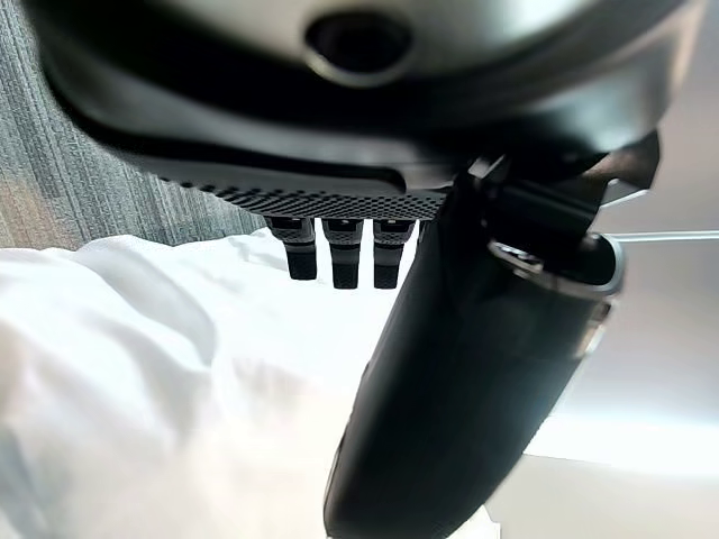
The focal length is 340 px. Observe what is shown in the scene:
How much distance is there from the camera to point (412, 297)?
6.5 centimetres

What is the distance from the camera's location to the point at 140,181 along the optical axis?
32.39 inches

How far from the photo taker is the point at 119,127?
5.4 centimetres

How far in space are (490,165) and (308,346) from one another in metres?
0.254

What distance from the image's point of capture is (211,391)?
0.779 ft

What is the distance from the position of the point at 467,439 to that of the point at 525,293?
32 mm

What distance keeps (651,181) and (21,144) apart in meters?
0.907

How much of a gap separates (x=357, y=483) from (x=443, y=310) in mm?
48

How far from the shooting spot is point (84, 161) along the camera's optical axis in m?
0.706

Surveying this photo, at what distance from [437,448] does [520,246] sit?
43 millimetres

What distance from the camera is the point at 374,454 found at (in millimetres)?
73

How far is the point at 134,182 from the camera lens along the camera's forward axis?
0.807m

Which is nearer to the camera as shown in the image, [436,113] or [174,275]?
[436,113]

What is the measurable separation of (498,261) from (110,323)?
27.9cm

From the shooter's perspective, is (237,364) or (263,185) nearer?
(263,185)

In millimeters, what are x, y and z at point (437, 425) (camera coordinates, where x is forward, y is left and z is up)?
(66, -12, -28)

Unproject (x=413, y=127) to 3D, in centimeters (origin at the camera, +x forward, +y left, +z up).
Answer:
(5.3, -0.6, 2.4)

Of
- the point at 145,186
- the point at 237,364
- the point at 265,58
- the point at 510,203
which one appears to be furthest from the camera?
the point at 145,186

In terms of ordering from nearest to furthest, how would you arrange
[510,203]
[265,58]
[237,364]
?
[265,58] < [510,203] < [237,364]

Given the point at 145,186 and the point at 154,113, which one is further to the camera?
the point at 145,186

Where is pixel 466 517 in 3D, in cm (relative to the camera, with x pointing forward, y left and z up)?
(7.6, -2.0, -5.2)

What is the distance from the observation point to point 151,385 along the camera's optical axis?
0.739 ft

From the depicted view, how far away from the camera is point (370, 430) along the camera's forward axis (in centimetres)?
7.2
